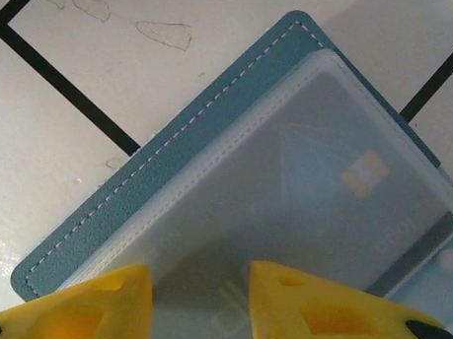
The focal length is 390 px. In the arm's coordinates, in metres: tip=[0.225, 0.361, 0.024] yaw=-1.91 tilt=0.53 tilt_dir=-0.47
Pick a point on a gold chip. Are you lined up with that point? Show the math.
Gold chip: pixel (363, 171)
Going straight down, the gripper lands at: (197, 280)
Offset right in the image ~ 0.044 m
Offset up in the image ~ 0.026 m
Image right, in the arm's axes = (cos(yaw), sin(yaw)) = (cos(-1.91), sin(-1.91)) = (-0.333, -0.943)
Image up, in the arm's axes = (-sin(yaw), cos(yaw)) = (0.943, -0.333)
Move = offset right * image right + offset up * image up = 0.044 * (-0.333, -0.943) + 0.026 * (0.943, -0.333) = (0.010, -0.050) m
Target = tip + move = (0.225, 0.361) + (0.010, -0.050) = (0.235, 0.311) m
Length of the move = sqrt(0.010**2 + (-0.050)**2) = 0.051 m
Lined up (within 0.02 m)? 0.051 >= 0.02, so no
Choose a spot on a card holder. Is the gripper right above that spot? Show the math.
Card holder: pixel (171, 147)
Going straight down, the gripper lands at: (197, 280)
Offset right in the image ~ -0.005 m
Offset up in the image ~ 0.033 m
Image right, in the arm's axes = (cos(yaw), sin(yaw)) = (cos(-1.91), sin(-1.91)) = (-0.333, -0.943)
Image up, in the arm's axes = (-sin(yaw), cos(yaw)) = (0.943, -0.333)
Move = offset right * image right + offset up * image up = -0.005 * (-0.333, -0.943) + 0.033 * (0.943, -0.333) = (0.033, -0.006) m
Target = tip + move = (0.225, 0.361) + (0.033, -0.006) = (0.258, 0.355) m
Length of the move = sqrt(0.033**2 + (-0.006)**2) = 0.034 m
Lined up (within 0.02 m)? 0.034 >= 0.02, so no
